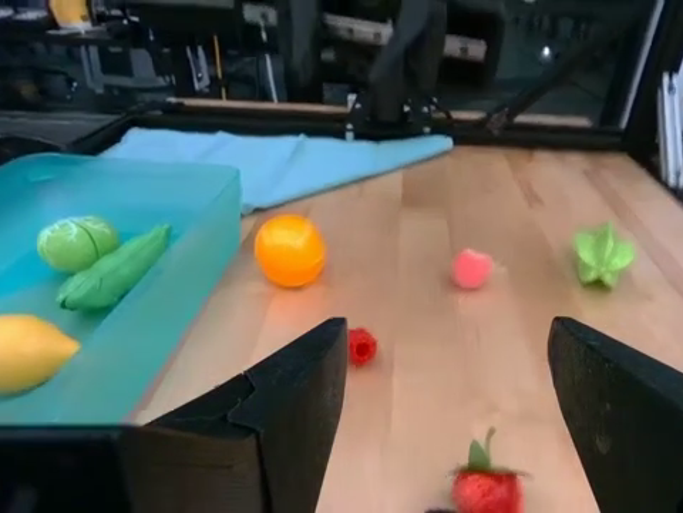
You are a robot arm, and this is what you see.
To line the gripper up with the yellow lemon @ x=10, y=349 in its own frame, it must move 7.4 cm down.
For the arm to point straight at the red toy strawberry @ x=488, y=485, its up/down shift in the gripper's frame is 11.0 cm down.
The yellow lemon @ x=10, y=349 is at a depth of 24.7 cm.
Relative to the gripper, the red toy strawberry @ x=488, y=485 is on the right.
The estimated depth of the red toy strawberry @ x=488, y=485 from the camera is 20.7 cm.
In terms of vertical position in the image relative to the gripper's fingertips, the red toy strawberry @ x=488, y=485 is further down.
